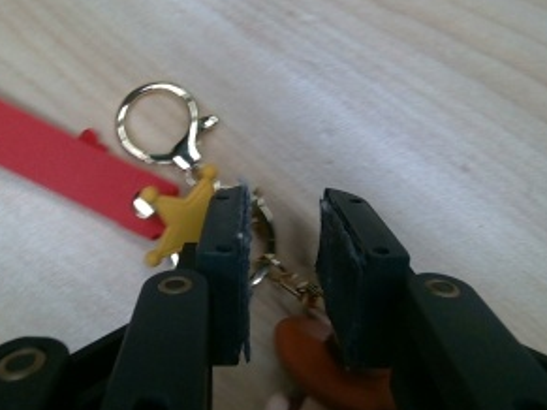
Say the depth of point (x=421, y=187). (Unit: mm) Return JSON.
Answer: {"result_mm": 122}
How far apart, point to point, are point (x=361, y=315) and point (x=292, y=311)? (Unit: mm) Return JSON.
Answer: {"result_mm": 42}
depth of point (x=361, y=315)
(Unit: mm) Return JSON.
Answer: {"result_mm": 75}
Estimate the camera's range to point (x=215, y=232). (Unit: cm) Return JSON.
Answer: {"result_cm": 7.7}
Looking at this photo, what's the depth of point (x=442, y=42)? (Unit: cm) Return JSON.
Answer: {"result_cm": 12.5}
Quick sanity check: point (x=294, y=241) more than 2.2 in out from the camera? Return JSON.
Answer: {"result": true}
